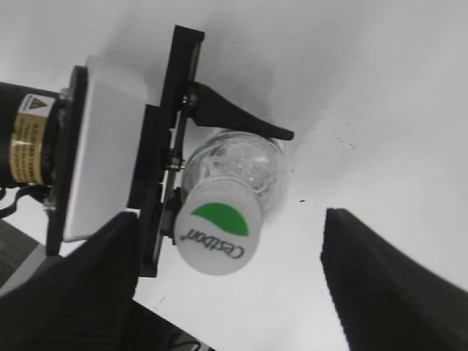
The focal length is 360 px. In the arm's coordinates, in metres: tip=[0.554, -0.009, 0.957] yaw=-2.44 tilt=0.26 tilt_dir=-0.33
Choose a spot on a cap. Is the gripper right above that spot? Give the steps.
Cap: at (217, 237)
Going straight down, the gripper lands at: (232, 237)
Gap right in the image ≈ -0.004 m
Gap up in the image ≈ 0.001 m
Image right, in the arm's axes = (cos(yaw), sin(yaw)) = (cos(-2.44), sin(-2.44)) = (-0.764, -0.645)
Image up, in the arm's axes = (-sin(yaw), cos(yaw)) = (0.645, -0.764)
Move = gap right · image right + gap up · image up = -0.004 · (-0.764, -0.645) + 0.001 · (0.645, -0.764) = (0.004, 0.002) m
Goal = tip + move = (0.554, -0.009) + (0.004, 0.002) = (0.558, -0.007) m
Length of the move = √(0.004² + 0.002²) = 0.004 m
Lined up (within 0.02 m)? 0.004 < 0.02, so yes
